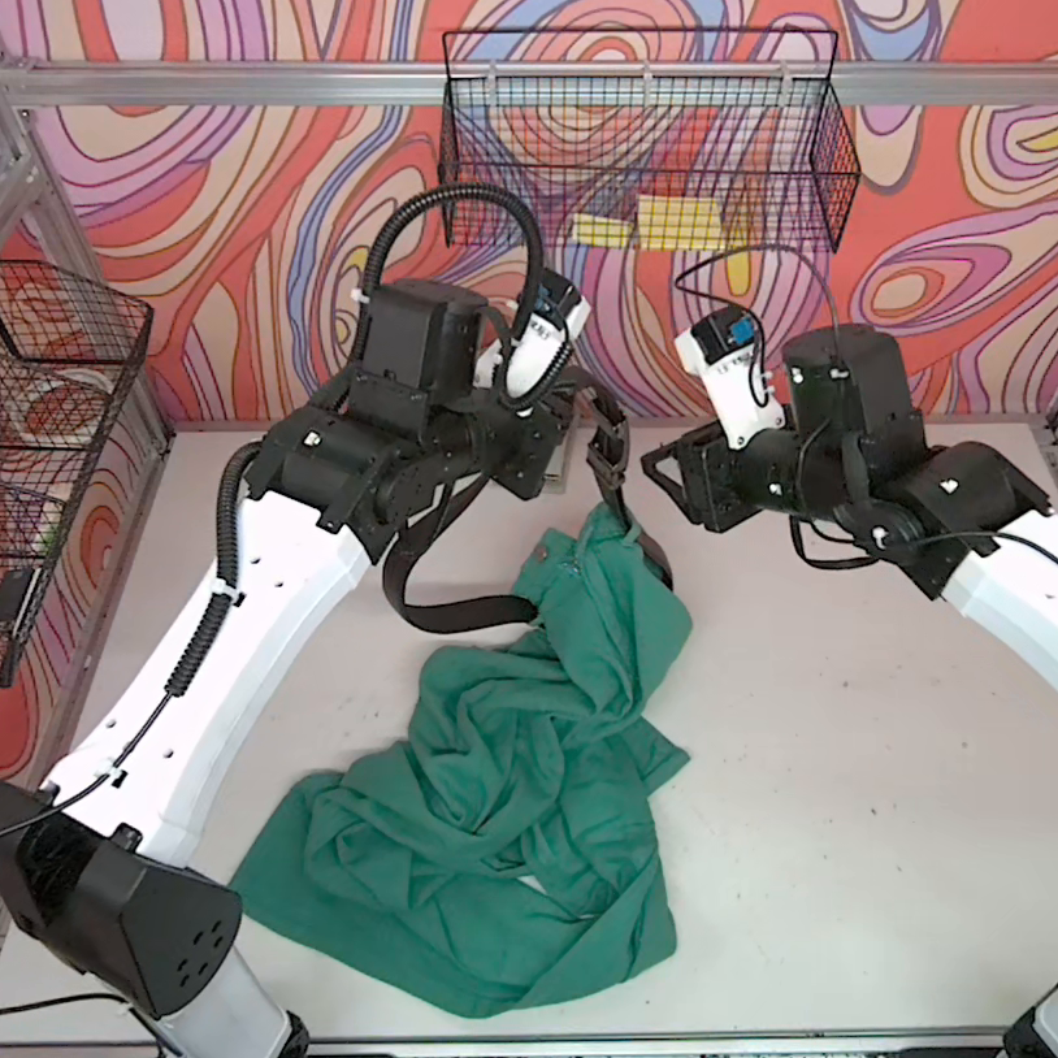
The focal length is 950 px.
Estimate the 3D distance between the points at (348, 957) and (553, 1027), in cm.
18.3
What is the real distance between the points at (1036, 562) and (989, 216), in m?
0.70
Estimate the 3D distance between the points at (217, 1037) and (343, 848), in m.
0.26
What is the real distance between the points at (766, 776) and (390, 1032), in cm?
40.7
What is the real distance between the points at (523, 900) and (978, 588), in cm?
51.6
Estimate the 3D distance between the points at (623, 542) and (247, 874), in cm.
45.3
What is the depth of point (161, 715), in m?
0.44
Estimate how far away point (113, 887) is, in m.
0.41
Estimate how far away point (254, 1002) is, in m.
0.61
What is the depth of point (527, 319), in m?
0.61
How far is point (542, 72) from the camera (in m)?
0.91
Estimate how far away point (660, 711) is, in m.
0.95
